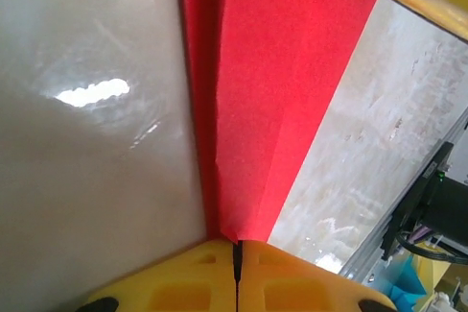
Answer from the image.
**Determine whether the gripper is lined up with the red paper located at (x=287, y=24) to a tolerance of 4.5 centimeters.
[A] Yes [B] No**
[B] No

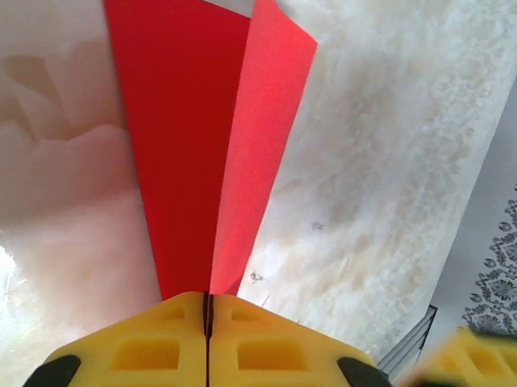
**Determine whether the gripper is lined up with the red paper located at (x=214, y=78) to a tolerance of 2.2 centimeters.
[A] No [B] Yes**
[A] No

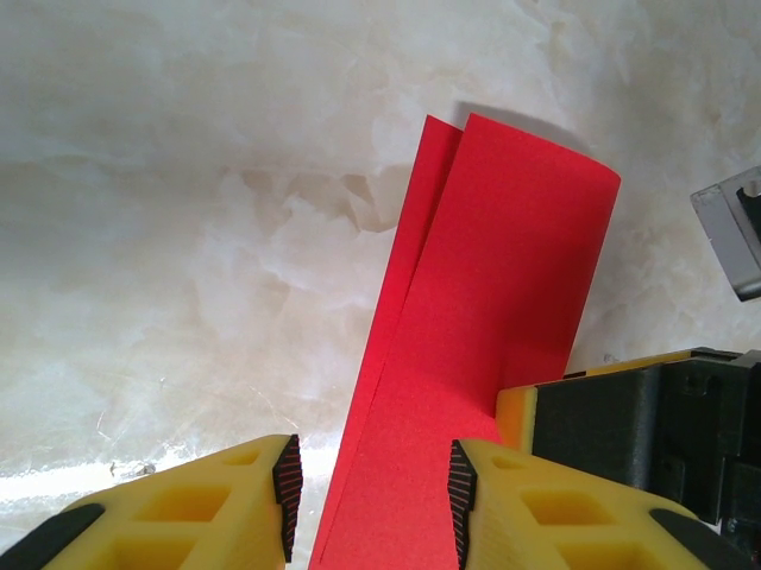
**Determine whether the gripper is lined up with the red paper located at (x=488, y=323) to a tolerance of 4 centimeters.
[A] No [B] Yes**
[A] No

